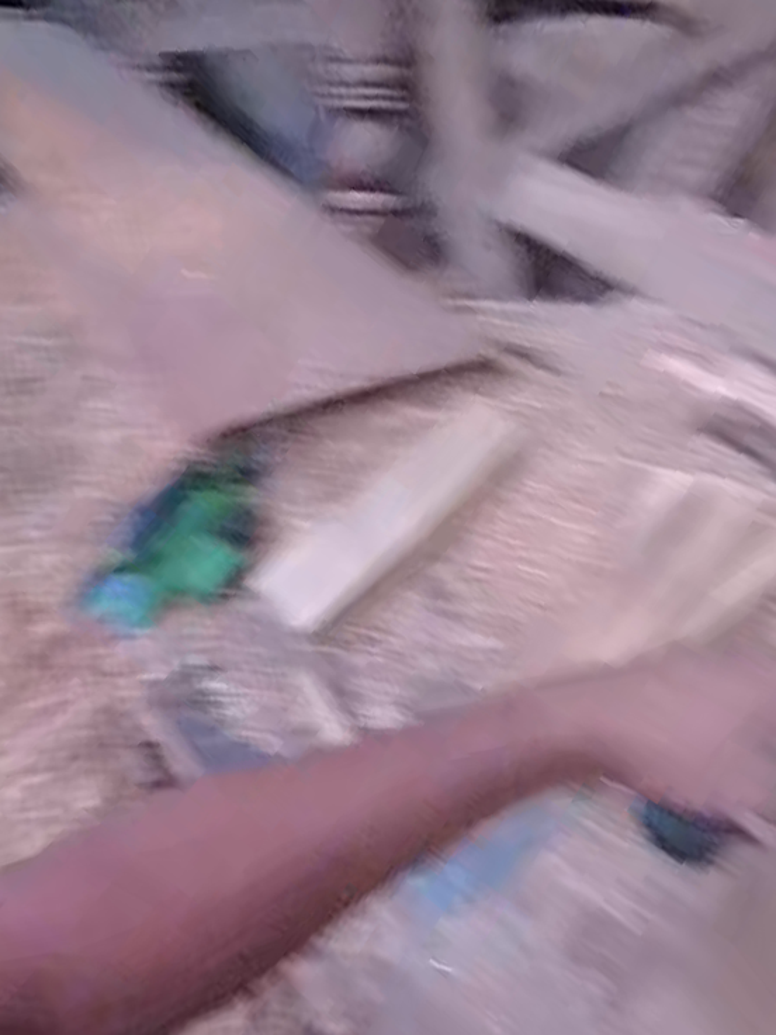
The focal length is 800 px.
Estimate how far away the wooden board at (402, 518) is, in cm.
97.4
